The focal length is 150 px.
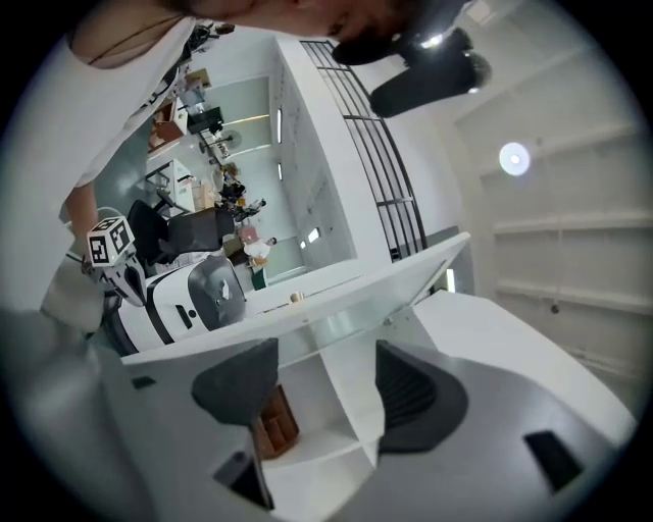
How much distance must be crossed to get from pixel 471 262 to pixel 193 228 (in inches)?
183.23

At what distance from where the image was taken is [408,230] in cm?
222.5

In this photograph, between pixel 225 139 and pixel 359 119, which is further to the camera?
pixel 225 139

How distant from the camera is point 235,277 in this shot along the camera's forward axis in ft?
4.039

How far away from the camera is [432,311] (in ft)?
5.968

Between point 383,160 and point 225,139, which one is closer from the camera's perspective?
point 383,160

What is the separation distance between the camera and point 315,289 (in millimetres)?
1711

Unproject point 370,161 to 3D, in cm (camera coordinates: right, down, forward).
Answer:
(64.6, -150.8, 202.0)

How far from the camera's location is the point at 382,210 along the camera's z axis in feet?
6.879

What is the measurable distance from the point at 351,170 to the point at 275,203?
5258 mm

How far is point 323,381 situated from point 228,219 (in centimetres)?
158.2

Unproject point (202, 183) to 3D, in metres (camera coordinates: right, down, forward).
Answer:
(-3.302, -2.105, 3.152)

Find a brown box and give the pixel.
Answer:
[273,429]

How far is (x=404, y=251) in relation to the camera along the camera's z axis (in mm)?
2230

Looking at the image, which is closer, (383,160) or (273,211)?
(383,160)

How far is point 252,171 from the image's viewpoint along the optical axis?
5.798 metres

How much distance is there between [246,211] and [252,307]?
15.849ft

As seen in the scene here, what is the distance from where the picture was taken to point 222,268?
1060 millimetres
